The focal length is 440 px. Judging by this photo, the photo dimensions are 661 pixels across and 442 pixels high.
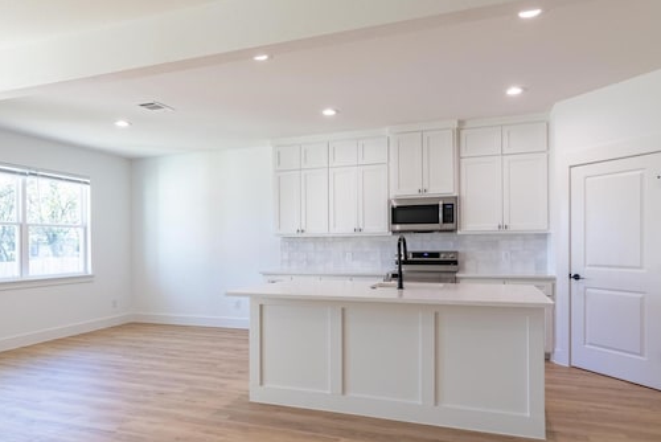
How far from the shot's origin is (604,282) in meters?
3.88

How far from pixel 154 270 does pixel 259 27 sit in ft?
17.1

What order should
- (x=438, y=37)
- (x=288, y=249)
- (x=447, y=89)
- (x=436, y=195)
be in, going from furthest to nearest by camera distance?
1. (x=288, y=249)
2. (x=436, y=195)
3. (x=447, y=89)
4. (x=438, y=37)

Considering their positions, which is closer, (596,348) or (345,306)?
(345,306)

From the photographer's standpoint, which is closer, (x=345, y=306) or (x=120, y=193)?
(x=345, y=306)

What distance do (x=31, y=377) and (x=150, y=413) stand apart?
5.43ft

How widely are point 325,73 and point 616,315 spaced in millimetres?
3201

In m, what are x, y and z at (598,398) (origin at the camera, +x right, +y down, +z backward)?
(2.03, 1.35, -3.28)

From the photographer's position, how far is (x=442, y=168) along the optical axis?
4915 millimetres

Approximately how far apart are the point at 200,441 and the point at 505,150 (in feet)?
13.1

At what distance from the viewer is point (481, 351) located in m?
2.75

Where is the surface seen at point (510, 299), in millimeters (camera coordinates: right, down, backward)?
(1081, 473, -2619)

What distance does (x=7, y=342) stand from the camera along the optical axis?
502cm

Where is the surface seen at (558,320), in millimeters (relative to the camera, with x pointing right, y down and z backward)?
(2233, 980, -4270)

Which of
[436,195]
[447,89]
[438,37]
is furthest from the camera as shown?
[436,195]

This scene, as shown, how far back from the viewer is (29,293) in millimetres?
5345

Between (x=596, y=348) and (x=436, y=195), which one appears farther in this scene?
(x=436, y=195)

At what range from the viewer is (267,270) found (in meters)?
5.66

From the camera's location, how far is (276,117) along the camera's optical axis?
4.72 meters

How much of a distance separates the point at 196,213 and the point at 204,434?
420cm

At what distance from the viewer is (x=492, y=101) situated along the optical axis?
4.20 m

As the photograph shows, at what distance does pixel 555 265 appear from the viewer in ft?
14.4

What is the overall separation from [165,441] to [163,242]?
4.42 m
